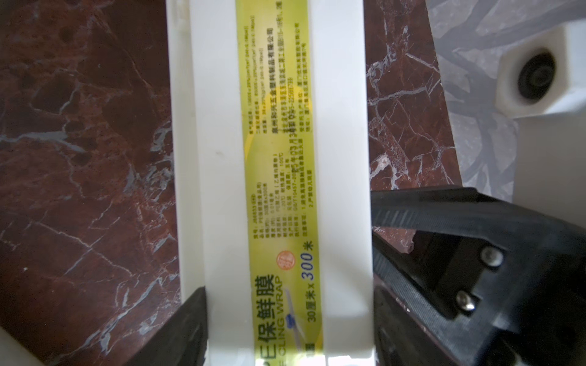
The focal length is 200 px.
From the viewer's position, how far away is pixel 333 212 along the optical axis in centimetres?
8.6

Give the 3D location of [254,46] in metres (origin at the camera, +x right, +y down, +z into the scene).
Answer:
(-0.015, -0.051, 0.082)

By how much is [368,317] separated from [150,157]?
17.3 centimetres

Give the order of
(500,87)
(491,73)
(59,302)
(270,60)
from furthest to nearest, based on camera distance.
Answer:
(491,73), (59,302), (500,87), (270,60)

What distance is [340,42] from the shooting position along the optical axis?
8.3 centimetres

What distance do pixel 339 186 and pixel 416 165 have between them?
0.898ft

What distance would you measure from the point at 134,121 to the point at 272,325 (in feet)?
0.532

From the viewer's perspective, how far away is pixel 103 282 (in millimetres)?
144

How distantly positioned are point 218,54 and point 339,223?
81 millimetres

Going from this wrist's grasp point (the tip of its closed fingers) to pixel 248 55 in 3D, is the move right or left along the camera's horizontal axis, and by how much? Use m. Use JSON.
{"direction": "left", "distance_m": 0.018}

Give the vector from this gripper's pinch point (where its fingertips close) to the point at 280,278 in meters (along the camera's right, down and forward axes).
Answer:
(-0.005, -0.012, -0.009)

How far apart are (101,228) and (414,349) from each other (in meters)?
0.190

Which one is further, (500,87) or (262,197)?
(500,87)

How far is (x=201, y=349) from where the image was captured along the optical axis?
82 mm

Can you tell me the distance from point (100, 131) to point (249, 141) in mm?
133

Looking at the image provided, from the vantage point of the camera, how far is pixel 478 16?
33.3 centimetres

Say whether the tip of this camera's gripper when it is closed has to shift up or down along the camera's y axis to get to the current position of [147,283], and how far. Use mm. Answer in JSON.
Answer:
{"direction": "down", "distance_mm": 22}

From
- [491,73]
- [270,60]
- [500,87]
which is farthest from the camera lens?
[491,73]

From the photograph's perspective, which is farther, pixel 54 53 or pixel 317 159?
pixel 54 53

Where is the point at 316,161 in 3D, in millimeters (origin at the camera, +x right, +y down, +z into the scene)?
(10, -8, 84)

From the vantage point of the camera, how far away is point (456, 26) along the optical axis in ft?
1.179

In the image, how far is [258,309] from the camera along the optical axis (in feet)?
0.283

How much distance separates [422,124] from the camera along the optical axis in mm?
311

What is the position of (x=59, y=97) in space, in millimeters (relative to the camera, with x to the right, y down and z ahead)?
(-154, -52, 135)

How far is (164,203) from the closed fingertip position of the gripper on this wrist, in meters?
0.125

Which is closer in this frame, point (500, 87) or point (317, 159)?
point (317, 159)

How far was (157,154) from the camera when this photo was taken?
0.159 metres
